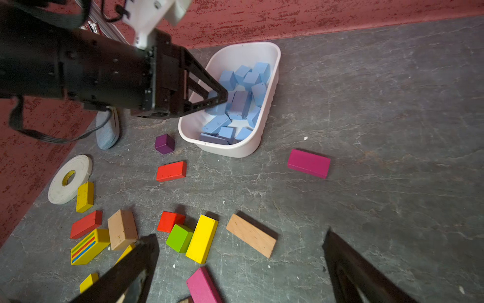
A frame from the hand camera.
Query: Sorting the image centre and the striped yellow block located at x=94, y=242 by x descending, which comes first, the object or the centre?
Result: the centre
Query: From the camera's view, which side of the striped yellow block located at x=94, y=242 faces away from the plain wooden block located at x=251, y=235, left or right, so a sideways reach there won't hit the plain wooden block located at x=251, y=235?
Result: left
Query: Adding atmospheric haze in post, where far objects fade toward gray, which of the small blue block located at x=227, y=80 or the plain wooden block located at x=251, y=235 would keep more of its original color?
Result: the plain wooden block
